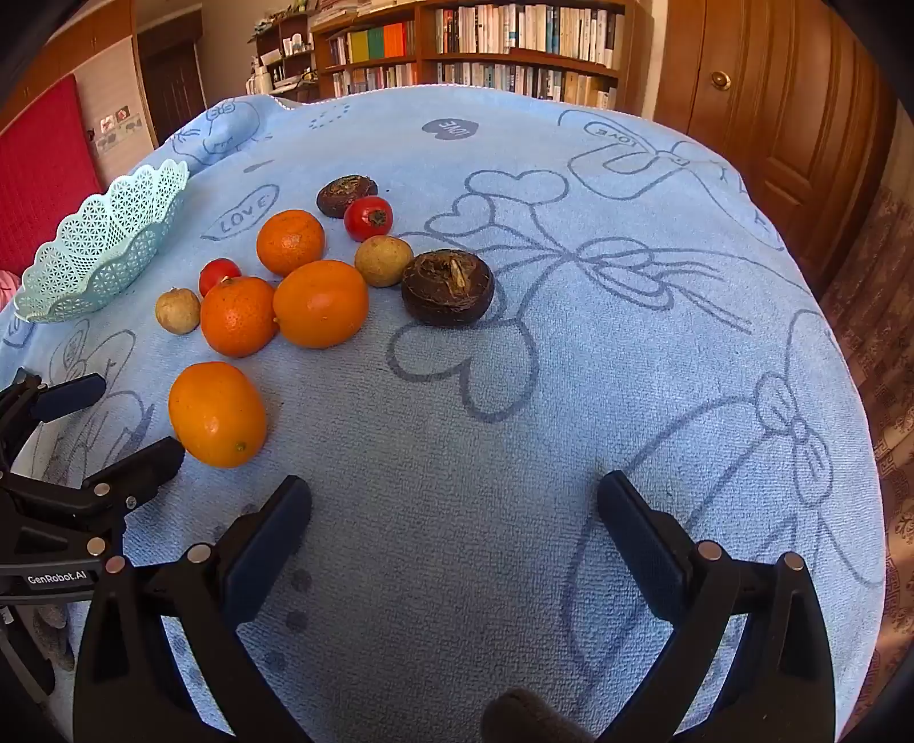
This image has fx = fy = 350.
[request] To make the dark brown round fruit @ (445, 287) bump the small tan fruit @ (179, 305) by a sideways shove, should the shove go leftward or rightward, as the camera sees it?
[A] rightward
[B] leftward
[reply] [B] leftward
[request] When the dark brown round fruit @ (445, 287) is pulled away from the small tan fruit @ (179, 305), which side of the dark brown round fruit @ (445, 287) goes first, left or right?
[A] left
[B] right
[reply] [B] right
